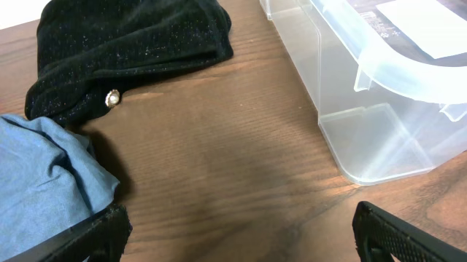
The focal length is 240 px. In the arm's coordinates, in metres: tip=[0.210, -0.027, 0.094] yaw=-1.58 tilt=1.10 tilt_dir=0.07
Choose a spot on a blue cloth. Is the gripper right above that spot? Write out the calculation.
Blue cloth: pixel (57, 186)
Going straight down, the gripper lands at: (254, 257)
Gap right in the picture ≈ -0.139 m
Gap up in the picture ≈ 0.040 m
Picture right, in the arm's axes = (cos(yaw), sin(yaw)) = (cos(-1.58), sin(-1.58)) = (-0.009, -1.000)
Picture up, in the arm's axes = (-sin(yaw), cos(yaw)) = (1.000, -0.009)
Move = gap right · picture right + gap up · picture up = -0.139 · (-0.009, -1.000) + 0.040 · (1.000, -0.009) = (0.041, 0.139) m
New position = tip + move = (0.210, -0.027) + (0.041, 0.139) = (0.251, 0.112) m
Distance to move = √(0.041² + 0.139²) = 0.145 m
Lined up (within 0.02 m)? 0.145 ≥ 0.02, so no
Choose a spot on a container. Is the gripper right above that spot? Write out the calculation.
Container: pixel (376, 73)
Going straight down, the gripper lands at: (254, 257)
Gap right in the picture ≈ 0.067 m
Gap up in the picture ≈ 0.057 m
Picture right, in the arm's axes = (cos(yaw), sin(yaw)) = (cos(-1.58), sin(-1.58)) = (-0.009, -1.000)
Picture up, in the arm's axes = (-sin(yaw), cos(yaw)) = (1.000, -0.009)
Move = gap right · picture right + gap up · picture up = 0.067 · (-0.009, -1.000) + 0.057 · (1.000, -0.009) = (0.056, -0.068) m
New position = tip + move = (0.210, -0.027) + (0.056, -0.068) = (0.266, -0.095) m
Distance to move = √(0.056² + (-0.068)²) = 0.088 m
Lined up (within 0.02 m)? 0.088 ≥ 0.02, so no
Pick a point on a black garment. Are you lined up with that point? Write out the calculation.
Black garment: pixel (117, 44)
Going straight down, the gripper lands at: (254, 257)
Gap right in the picture ≈ -0.142 m
Gap up in the picture ≈ 0.211 m
Picture right, in the arm's axes = (cos(yaw), sin(yaw)) = (cos(-1.58), sin(-1.58)) = (-0.009, -1.000)
Picture up, in the arm's axes = (-sin(yaw), cos(yaw)) = (1.000, -0.009)
Move = gap right · picture right + gap up · picture up = -0.142 · (-0.009, -1.000) + 0.211 · (1.000, -0.009) = (0.212, 0.140) m
New position = tip + move = (0.210, -0.027) + (0.212, 0.140) = (0.422, 0.113) m
Distance to move = √(0.212² + 0.140²) = 0.254 m
Lined up (within 0.02 m)? 0.254 ≥ 0.02, so no
